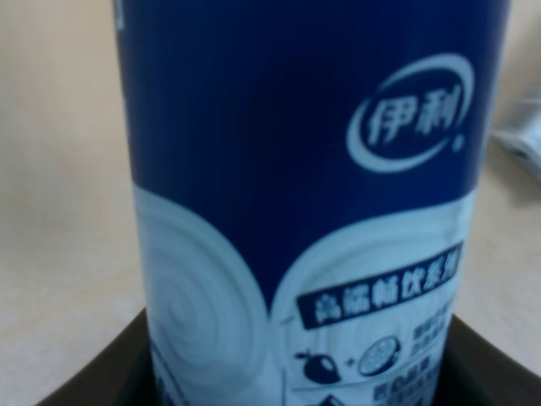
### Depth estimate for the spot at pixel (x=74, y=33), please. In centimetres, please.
about 29.3 centimetres

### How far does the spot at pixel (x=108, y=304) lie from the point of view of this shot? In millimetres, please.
about 317 millimetres

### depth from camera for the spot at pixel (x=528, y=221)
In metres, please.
about 0.307 metres

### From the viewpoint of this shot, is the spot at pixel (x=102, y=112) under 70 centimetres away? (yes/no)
yes

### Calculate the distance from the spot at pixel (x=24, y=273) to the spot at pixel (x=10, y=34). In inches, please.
about 5.5 inches

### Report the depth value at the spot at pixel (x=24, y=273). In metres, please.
about 0.315 metres

